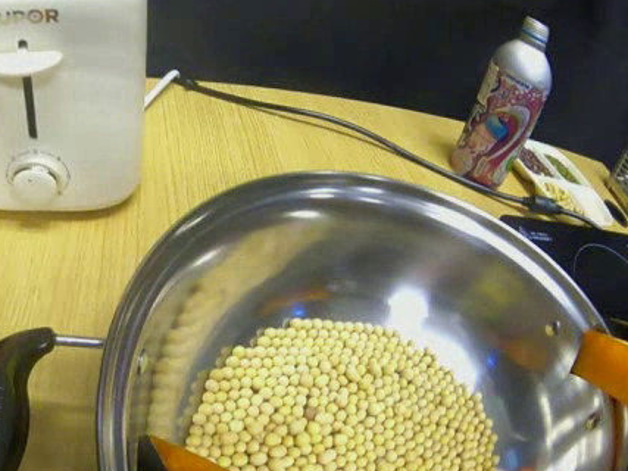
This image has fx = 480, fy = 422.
Find the distance between point <78, 22> and the camera. Roughly is fine. Write numbers in words.
seventeen centimetres

What's nearer the camera in this picture, point <377, 446> or point <247, 0>?
point <377, 446>

Straight-line distance, point <41, 59> to point <247, 0>? Roughly is fine. Write numbers in words.
forty centimetres

which is deeper point <140, 74> or point <458, 165>
point <458, 165>

Where along the depth axis is point <41, 59>, counting from the camera? Roughly is fine. Write numbers in words.
seventeen centimetres

camera to point <437, 71> distance pls
Roughly is fine. Write numbers in words.
sixty-five centimetres

